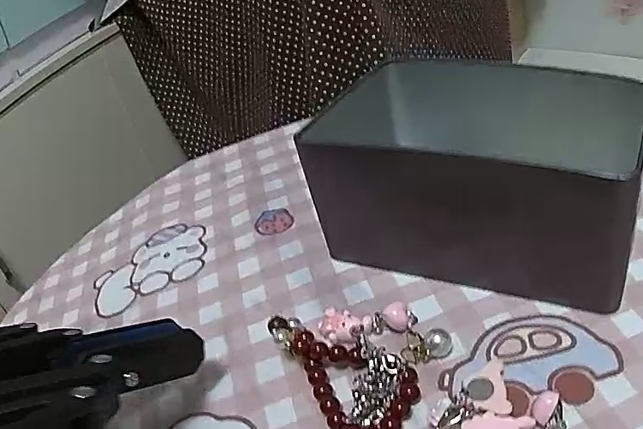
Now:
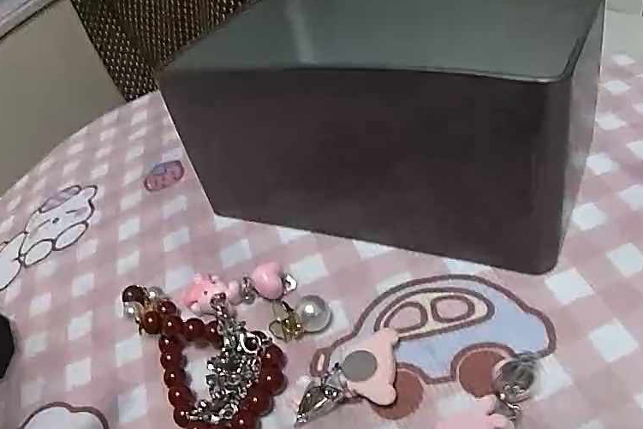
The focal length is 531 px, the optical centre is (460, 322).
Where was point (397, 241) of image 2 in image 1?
[494, 287]
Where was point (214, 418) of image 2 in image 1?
[365, 422]
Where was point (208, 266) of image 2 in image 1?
[335, 302]
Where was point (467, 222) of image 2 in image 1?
[556, 274]
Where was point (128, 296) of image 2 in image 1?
[275, 325]
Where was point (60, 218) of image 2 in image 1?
[171, 253]
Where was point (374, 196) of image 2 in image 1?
[484, 253]
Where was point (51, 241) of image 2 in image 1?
[167, 273]
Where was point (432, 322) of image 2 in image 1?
[530, 350]
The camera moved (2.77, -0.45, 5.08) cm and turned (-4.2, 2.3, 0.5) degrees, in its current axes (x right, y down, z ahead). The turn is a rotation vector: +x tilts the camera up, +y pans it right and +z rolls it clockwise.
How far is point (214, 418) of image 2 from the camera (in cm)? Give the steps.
In image 1: (365, 422)
Lens distortion: too large to triangulate
Depth ≈ 13.7 cm
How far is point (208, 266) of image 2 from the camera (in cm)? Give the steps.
In image 1: (335, 302)
Lens distortion: too large to triangulate
Depth ≈ 18.1 cm
